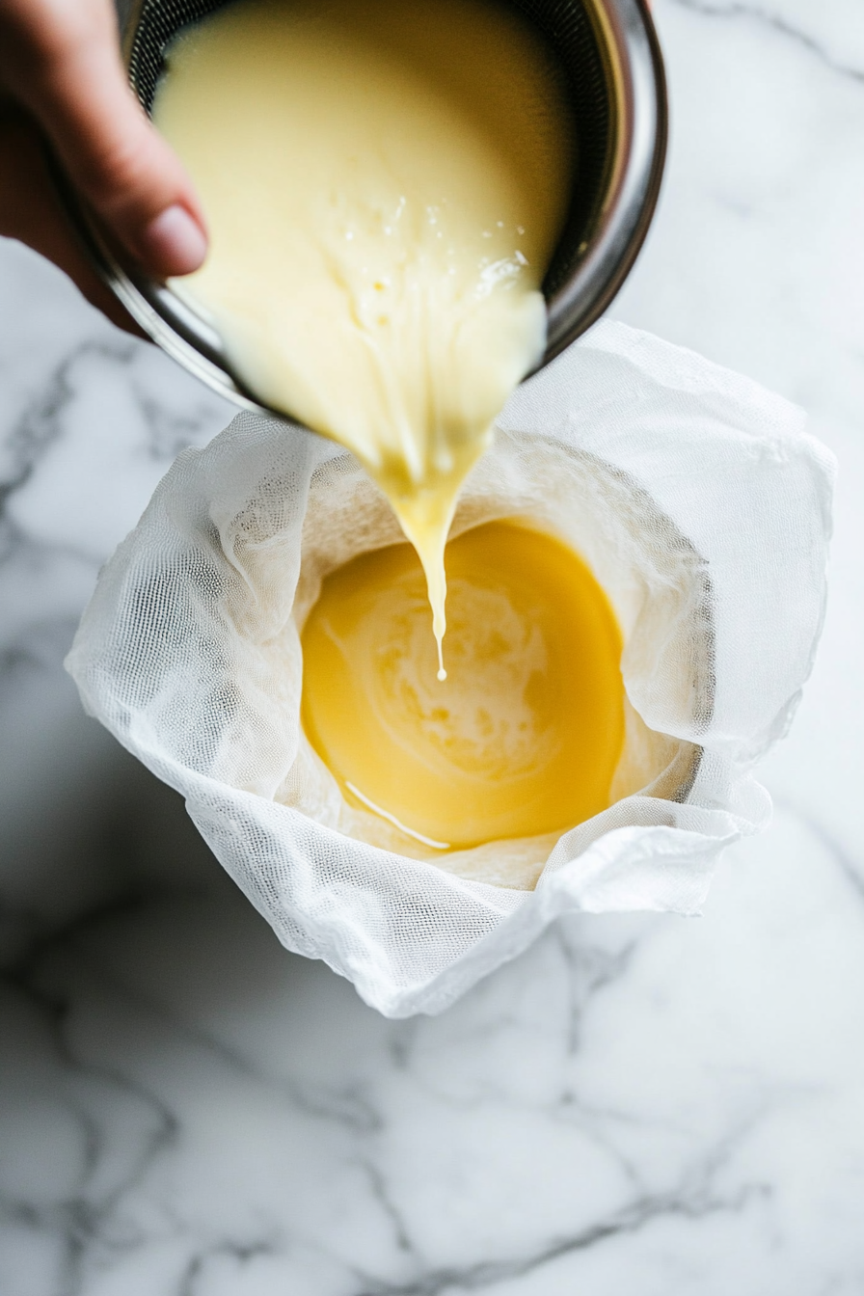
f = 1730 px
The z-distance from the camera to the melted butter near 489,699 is fifty-two centimetres.
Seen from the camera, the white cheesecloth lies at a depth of forty-seven centimetres.
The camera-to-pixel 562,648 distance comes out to fifty-two centimetres.
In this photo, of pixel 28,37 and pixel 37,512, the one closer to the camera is pixel 28,37.
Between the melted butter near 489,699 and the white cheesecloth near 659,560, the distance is eight centimetres.
